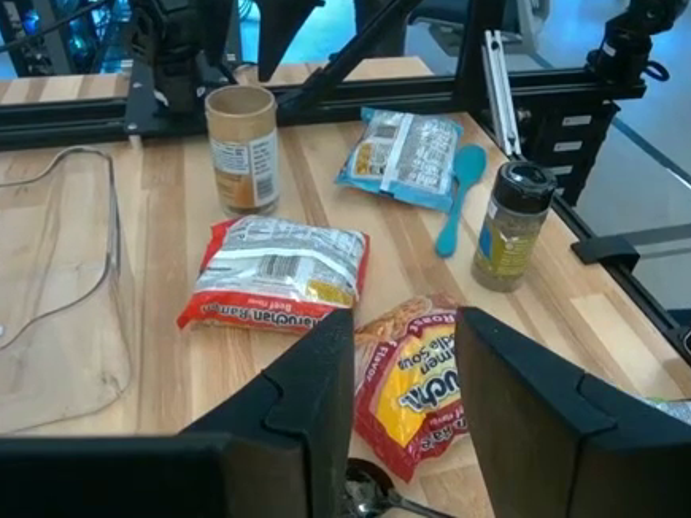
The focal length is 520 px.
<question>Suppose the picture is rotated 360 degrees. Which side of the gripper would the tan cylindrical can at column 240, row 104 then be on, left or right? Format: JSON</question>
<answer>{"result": "left"}</answer>
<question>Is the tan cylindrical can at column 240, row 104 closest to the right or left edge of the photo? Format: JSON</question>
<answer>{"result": "left"}</answer>
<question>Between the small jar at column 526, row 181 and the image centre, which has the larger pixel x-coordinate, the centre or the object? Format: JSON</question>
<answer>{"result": "the object"}</answer>
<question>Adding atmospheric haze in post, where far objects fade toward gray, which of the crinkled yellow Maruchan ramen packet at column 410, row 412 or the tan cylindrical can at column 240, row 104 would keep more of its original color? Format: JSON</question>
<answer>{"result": "the crinkled yellow Maruchan ramen packet"}</answer>
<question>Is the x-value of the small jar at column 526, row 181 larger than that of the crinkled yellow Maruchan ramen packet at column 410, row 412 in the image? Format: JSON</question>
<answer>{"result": "yes"}</answer>
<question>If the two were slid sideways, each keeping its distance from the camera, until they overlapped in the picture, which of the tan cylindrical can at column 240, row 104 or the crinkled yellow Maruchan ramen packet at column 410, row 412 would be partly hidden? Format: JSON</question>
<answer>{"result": "the tan cylindrical can"}</answer>
